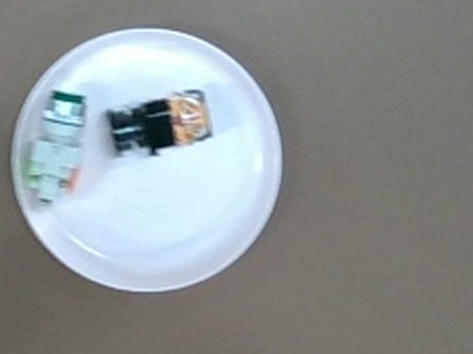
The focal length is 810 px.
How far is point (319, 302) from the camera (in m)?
0.590
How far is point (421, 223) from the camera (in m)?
0.583
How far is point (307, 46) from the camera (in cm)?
56.9
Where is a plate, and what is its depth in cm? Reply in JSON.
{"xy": [146, 223], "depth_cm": 58.3}
